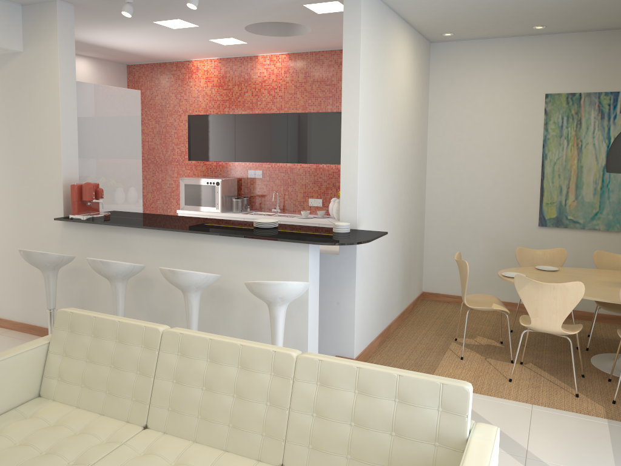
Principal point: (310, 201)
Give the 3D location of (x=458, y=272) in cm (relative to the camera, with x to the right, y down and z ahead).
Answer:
(182, 87, 662)

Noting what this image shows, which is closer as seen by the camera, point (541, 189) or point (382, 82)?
point (382, 82)

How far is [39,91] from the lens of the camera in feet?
16.6

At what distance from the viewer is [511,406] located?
3957 mm

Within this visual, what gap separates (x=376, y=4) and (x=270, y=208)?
370 cm

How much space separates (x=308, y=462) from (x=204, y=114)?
20.9 ft

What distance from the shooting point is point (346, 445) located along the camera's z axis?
2.30 m

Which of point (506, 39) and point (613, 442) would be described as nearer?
point (613, 442)

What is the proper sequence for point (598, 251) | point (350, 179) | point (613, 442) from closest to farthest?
point (613, 442) < point (350, 179) < point (598, 251)

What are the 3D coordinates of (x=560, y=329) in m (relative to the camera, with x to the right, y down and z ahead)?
(1.95, 1.00, 4.20)

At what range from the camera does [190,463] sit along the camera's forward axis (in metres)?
2.43

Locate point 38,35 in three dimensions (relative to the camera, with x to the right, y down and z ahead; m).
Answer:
(-2.53, -1.54, 5.00)

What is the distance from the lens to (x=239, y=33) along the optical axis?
6.20 meters

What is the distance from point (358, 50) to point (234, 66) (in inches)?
148

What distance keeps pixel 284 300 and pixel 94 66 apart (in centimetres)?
599

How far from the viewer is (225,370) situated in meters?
2.61

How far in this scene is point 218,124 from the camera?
24.6 ft

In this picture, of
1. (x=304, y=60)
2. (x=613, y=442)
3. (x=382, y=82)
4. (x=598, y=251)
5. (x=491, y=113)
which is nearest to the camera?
(x=613, y=442)

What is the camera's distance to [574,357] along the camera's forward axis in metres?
4.96

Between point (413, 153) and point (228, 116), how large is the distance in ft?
9.01

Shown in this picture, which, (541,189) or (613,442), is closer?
(613,442)

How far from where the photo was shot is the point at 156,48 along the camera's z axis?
7.17 metres

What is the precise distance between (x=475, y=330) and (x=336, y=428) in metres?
3.72
